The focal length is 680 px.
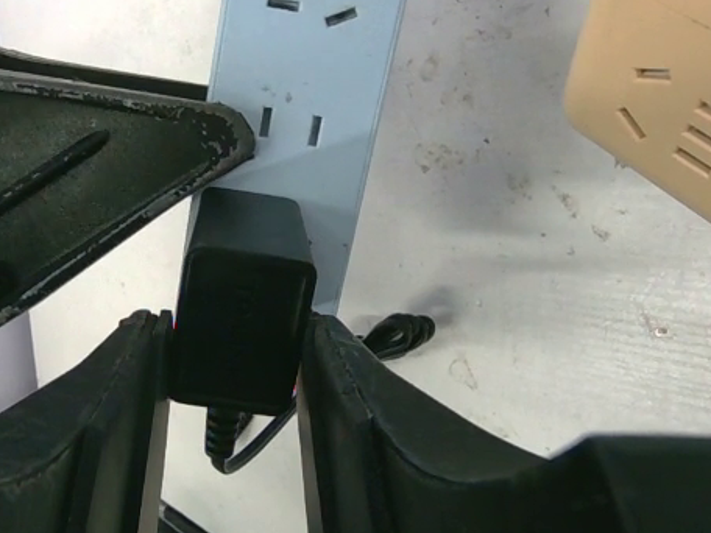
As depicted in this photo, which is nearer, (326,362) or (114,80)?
(326,362)

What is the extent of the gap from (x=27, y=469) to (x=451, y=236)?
210mm

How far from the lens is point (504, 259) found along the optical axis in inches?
9.61

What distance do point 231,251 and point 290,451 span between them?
0.777 feet

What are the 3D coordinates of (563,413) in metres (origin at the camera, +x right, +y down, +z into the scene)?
(0.067, 0.048, 0.238)

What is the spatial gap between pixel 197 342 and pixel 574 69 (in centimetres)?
10.2

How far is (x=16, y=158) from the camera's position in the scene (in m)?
0.152

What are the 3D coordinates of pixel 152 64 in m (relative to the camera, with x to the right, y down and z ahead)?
(-0.120, -0.119, 0.382)

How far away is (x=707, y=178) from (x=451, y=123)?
4.54 inches

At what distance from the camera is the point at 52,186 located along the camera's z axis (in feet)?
0.513

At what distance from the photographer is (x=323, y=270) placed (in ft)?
0.591

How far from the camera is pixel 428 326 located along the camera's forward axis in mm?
267

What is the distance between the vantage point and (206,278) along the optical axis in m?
0.134

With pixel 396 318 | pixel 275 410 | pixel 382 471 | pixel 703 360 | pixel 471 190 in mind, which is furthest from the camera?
pixel 396 318

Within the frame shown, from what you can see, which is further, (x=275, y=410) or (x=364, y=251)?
(x=364, y=251)

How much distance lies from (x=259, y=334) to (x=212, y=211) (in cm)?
3.4

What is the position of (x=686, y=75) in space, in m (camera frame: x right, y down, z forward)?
(0.060, -0.036, 0.134)

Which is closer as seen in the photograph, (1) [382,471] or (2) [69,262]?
(1) [382,471]

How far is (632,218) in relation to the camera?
0.697 feet

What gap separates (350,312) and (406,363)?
3.5cm

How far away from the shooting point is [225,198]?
164 millimetres

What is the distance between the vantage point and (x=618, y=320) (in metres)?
0.220

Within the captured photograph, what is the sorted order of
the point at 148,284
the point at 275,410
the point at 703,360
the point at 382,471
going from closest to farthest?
the point at 382,471
the point at 275,410
the point at 703,360
the point at 148,284
